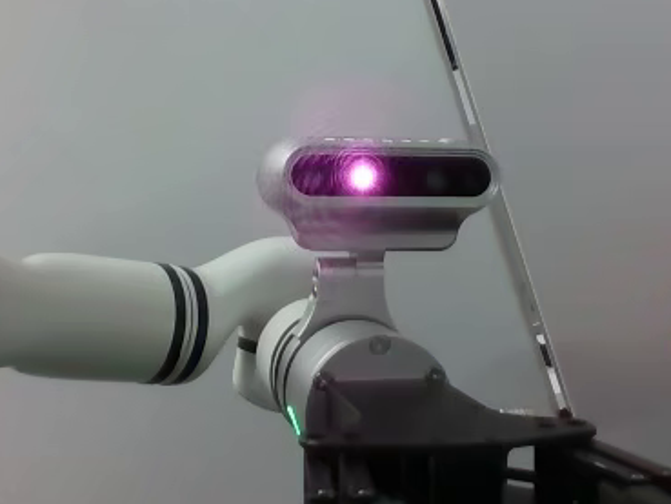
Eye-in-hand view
**the spot at <368, 206> or the spot at <77, 133> nearer to camera**
The spot at <368, 206>.

**From this vantage point, how far off is the spot at <395, 104>?**
27.8 inches.

**Distance of the spot at <77, 133> relative to the spot at <200, 102>?**
3.4 inches.

**Guess how far the spot at <60, 164> is from the lens.**
28.9 inches.

**How far are the spot at <60, 164> and the spot at <70, 193> from each other?**
0.8 inches.

**Depth of the spot at <486, 292> from the viewer?**
27.5 inches.

